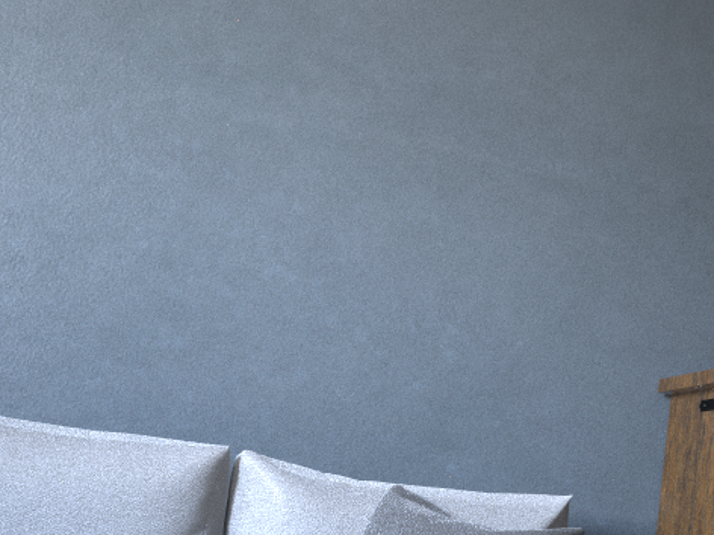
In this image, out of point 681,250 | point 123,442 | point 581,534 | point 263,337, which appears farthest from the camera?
point 681,250

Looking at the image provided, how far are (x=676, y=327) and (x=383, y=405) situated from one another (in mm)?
901

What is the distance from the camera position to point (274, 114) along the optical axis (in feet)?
12.3

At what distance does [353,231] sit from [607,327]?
0.78 m

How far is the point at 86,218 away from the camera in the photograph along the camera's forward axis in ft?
11.9

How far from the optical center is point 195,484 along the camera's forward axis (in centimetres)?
321

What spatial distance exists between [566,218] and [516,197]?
160 millimetres

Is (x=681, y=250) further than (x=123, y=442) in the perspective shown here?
Yes

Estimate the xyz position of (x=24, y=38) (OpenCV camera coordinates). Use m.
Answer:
(-0.88, -0.61, 3.66)

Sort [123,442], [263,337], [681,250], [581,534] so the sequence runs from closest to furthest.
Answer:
[581,534] → [123,442] → [263,337] → [681,250]

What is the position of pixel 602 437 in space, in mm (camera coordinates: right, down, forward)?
(697, 483, 3760)

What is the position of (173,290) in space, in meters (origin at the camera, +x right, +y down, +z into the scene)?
(-0.49, 0.06, 3.62)

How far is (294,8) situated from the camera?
380 centimetres

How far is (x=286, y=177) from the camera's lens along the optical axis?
3721 mm

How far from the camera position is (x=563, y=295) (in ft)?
12.5

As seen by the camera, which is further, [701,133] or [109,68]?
[701,133]

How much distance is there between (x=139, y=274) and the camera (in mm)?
3611

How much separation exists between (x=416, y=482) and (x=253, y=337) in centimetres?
59

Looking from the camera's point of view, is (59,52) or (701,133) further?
(701,133)

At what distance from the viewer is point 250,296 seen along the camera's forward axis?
3652mm

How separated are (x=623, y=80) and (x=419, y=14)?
64 centimetres

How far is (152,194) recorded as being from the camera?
12.0 ft

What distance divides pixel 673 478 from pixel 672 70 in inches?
48.0
